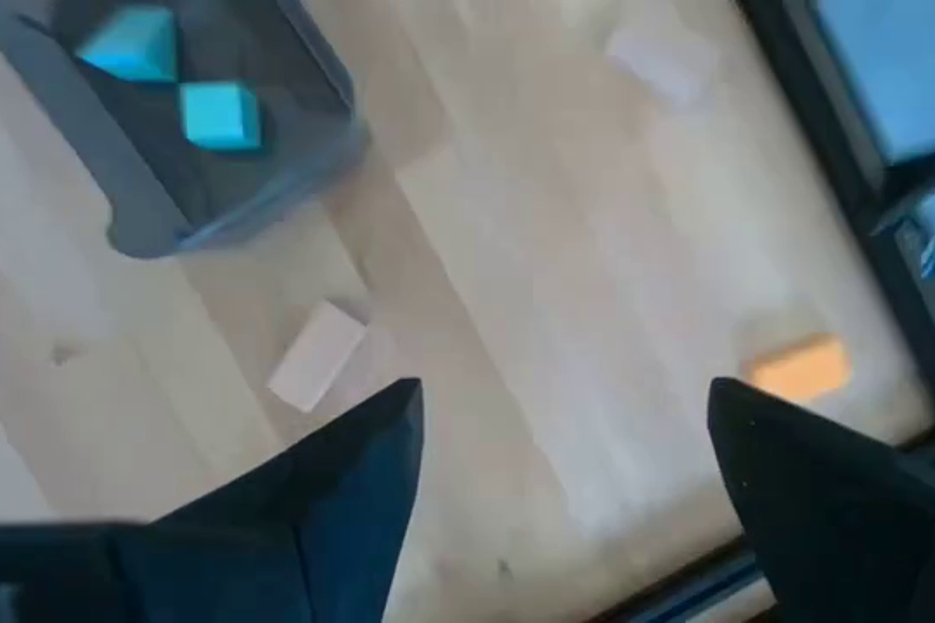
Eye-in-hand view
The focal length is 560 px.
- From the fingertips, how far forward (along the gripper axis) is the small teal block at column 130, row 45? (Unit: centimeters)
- Close to 23.8 cm.
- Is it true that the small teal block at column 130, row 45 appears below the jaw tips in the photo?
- No.
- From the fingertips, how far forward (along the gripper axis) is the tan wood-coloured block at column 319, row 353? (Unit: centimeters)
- Close to 20.7 cm.
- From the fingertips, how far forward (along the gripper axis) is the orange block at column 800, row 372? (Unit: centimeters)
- Close to 22.1 cm.
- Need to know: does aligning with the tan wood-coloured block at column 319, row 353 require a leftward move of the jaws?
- yes
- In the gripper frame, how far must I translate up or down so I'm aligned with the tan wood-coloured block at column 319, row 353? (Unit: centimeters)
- The gripper should go 8.7 cm down.
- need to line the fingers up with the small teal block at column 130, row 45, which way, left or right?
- Pretty sure it's left.
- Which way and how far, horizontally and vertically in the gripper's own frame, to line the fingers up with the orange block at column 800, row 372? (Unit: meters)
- In gripper coordinates, pointing the fingers straight at the orange block at column 800, row 372 calls for a shift of 0.176 m right and 0.107 m down.
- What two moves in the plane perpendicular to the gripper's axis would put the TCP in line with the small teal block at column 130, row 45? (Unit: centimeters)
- Move the gripper 21.6 cm left and 8.4 cm up.
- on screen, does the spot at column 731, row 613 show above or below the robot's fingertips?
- The spot at column 731, row 613 appears below the robot's fingertips in the image.
